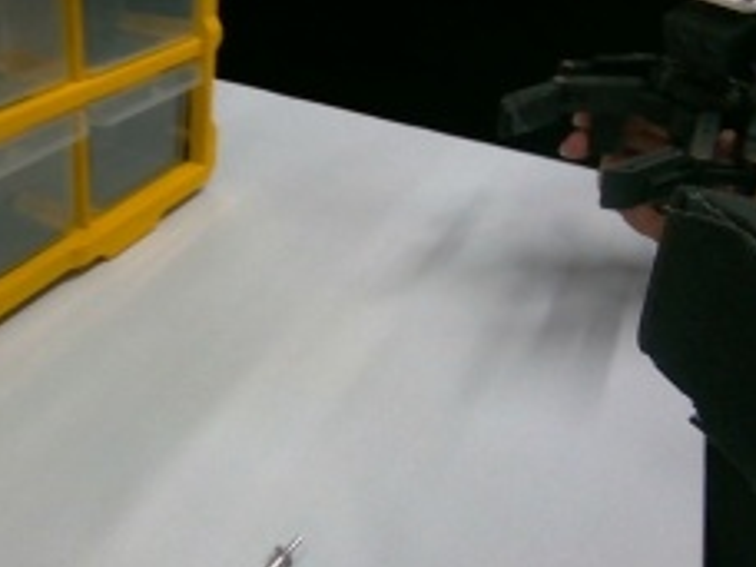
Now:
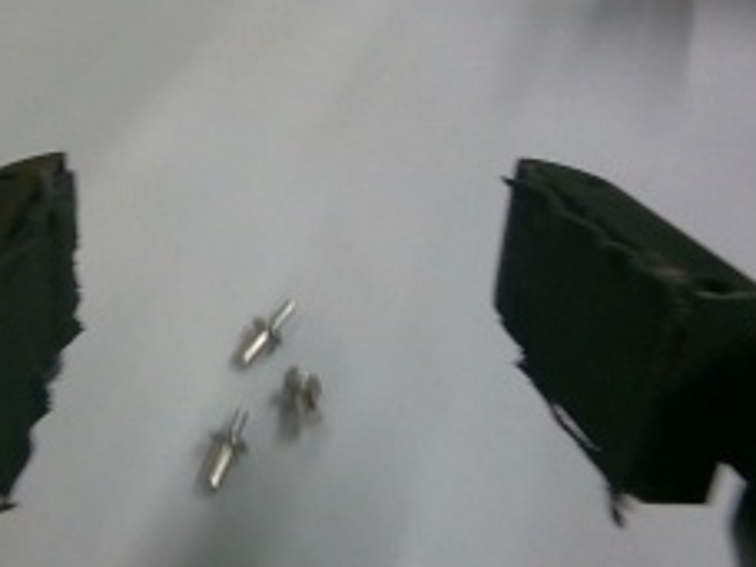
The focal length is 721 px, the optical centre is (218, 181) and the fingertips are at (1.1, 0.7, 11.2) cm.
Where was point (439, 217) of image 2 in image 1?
[408, 486]
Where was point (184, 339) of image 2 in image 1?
[230, 558]
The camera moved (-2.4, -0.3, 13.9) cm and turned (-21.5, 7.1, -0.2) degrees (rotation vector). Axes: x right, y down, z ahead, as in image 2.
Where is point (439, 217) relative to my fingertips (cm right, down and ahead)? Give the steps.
Same point in image 1: (408, 486)
Lens distortion: small
Corrected for the turn = (408, 486) rotated by (21.5, -7.1, 0.2) degrees = (303, 196)
Parallax in x = 303 − 439 = -136 px
Pixels from centre = 303 − 218 = 85 px
Depth = (focal length × move right − pixels from centre × move ahead) / parallax = (721 × (-2.4) − 85 × 13.9) / (-136) = (-1730.4 − 1181.5) / (-136) = -2911.9 / (-136) = 21.4 cm
Right of the camera = (x − centre x) × depth / focal length = (439 − 218) × 21.4 / 721 = 6.6 cm
Down from the camera = (y − centre y) × depth / focal length = (217 − 181) × 21.4 / 721 = 1.1 cm
Offset = (right, down, depth) − fingertips = (6.6, 1.1, 21.4) − (1.1, 0.7, 11.2) = (5.5, 0.4, 10.2) cm
Is that point where the fingertips would close? no
